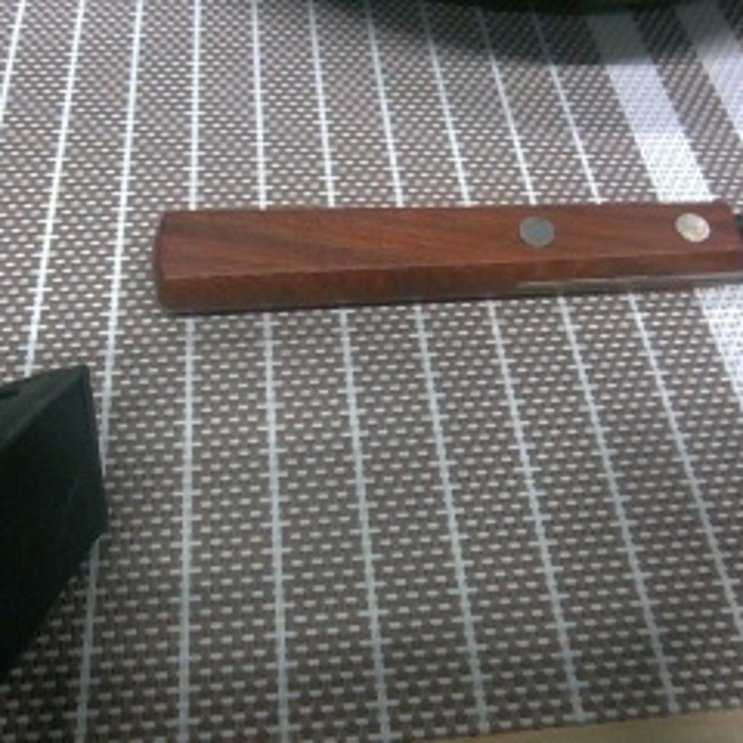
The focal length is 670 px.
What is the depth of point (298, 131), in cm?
13.5
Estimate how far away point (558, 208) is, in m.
0.12
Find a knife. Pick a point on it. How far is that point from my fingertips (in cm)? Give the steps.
Where the fingertips would meet: pixel (425, 416), depth ≈ 11.4 cm
Knife: pixel (243, 258), depth ≈ 10.7 cm
Ahead = object depth - fingertip depth = 10.7 - 11.4 = -0.7 cm
Right of the fingertips ≈ -3.0 cm
Down from the fingertips ≈ -2.6 cm
Distance = √(ahead² + right² + down²) = √((-0.7)² + (-3.0)² + (-2.6)²) = 4.0 cm
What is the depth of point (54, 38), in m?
0.14
